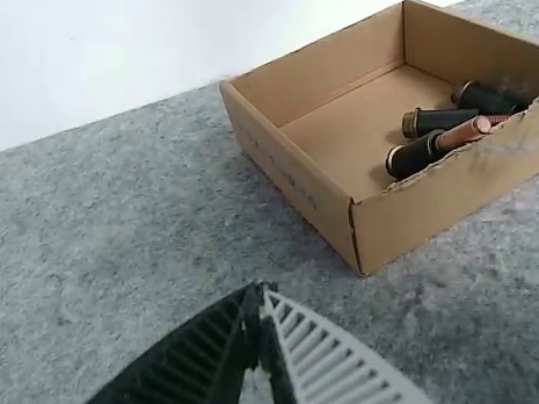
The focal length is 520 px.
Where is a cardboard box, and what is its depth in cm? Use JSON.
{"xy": [317, 113], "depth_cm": 37.1}
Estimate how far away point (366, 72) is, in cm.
38.1
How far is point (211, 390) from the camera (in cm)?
9.2
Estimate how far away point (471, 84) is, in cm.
32.2
